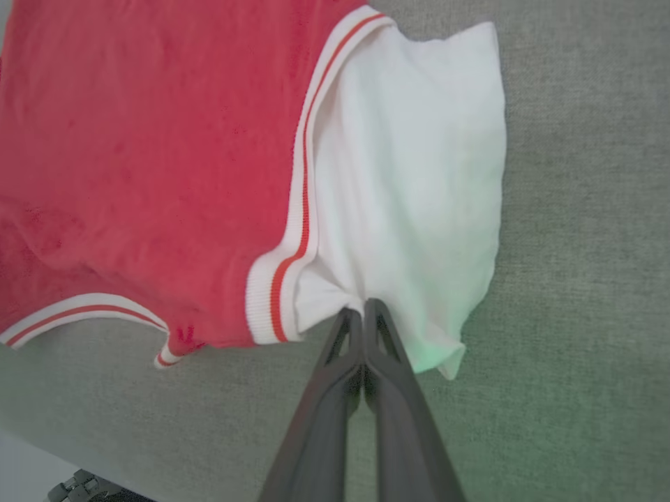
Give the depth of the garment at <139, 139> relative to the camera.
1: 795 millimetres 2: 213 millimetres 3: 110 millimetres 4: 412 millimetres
2
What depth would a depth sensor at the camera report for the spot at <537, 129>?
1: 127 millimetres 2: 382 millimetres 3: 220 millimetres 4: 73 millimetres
1
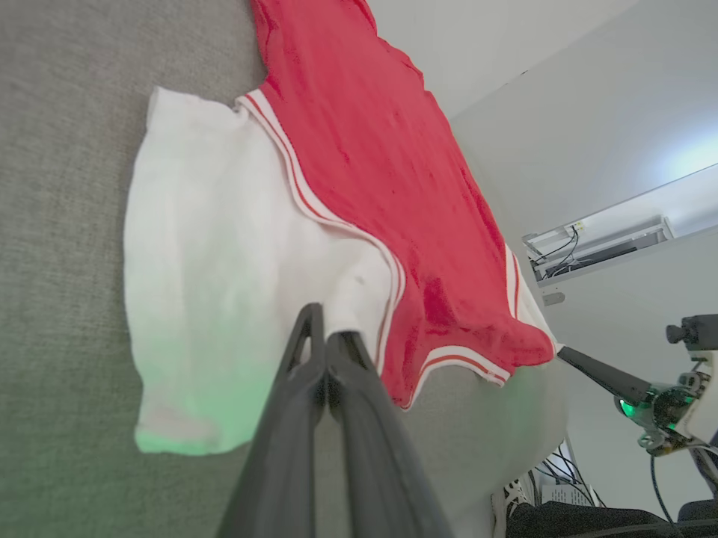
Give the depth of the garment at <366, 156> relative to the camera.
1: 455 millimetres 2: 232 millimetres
2
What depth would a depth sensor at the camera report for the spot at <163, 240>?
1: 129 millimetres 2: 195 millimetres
1
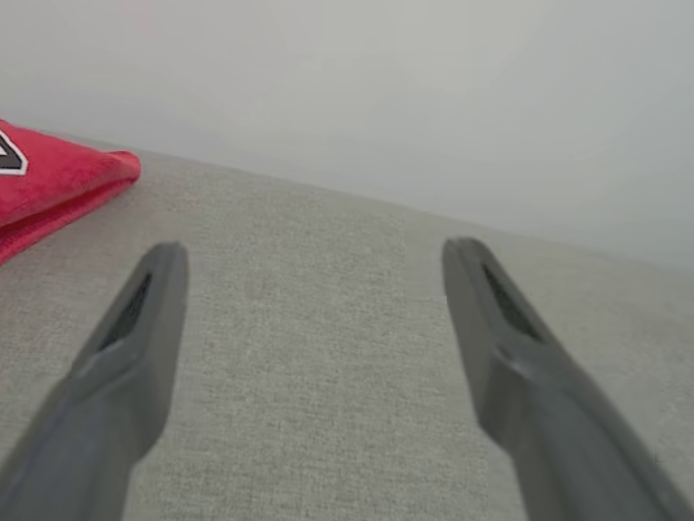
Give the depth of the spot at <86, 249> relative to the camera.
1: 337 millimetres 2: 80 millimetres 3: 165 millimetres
1
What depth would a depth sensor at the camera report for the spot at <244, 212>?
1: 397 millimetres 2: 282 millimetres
1
